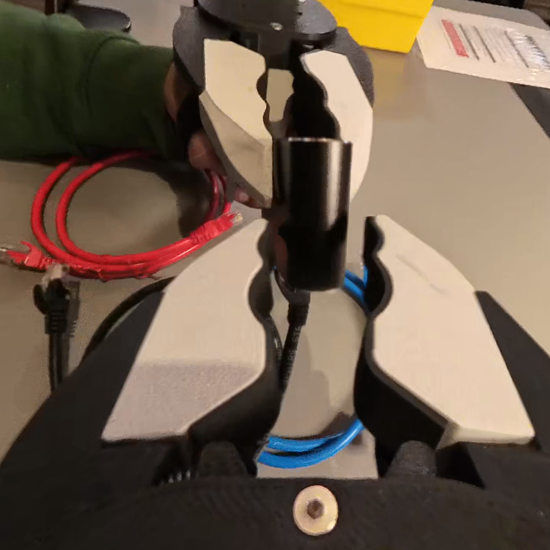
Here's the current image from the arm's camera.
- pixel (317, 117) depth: 16.9 cm.
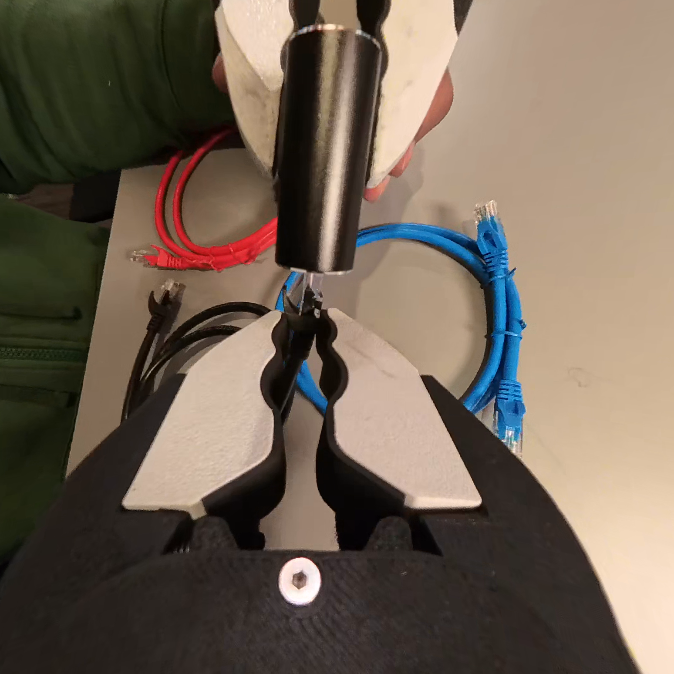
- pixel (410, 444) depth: 7.6 cm.
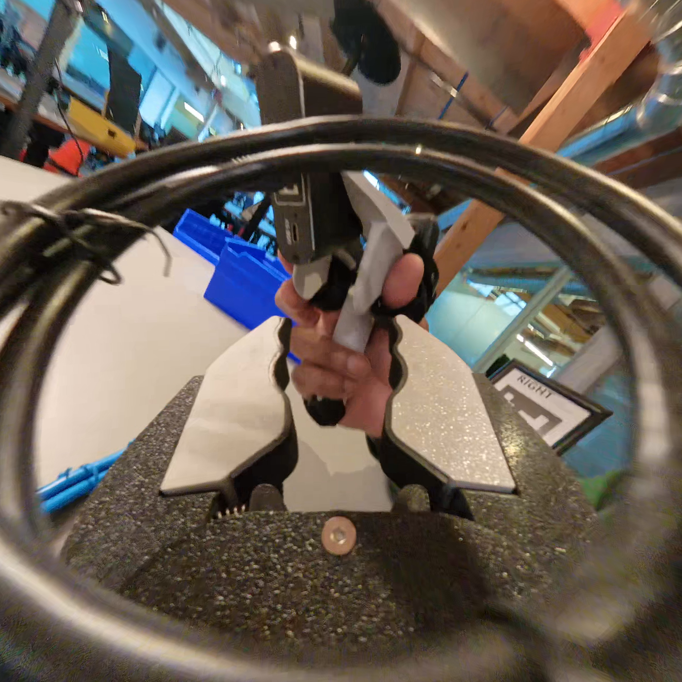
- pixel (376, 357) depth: 21.1 cm.
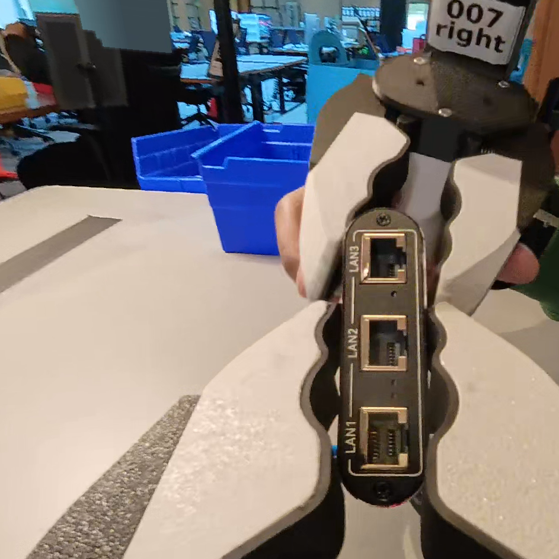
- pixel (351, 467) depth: 10.2 cm.
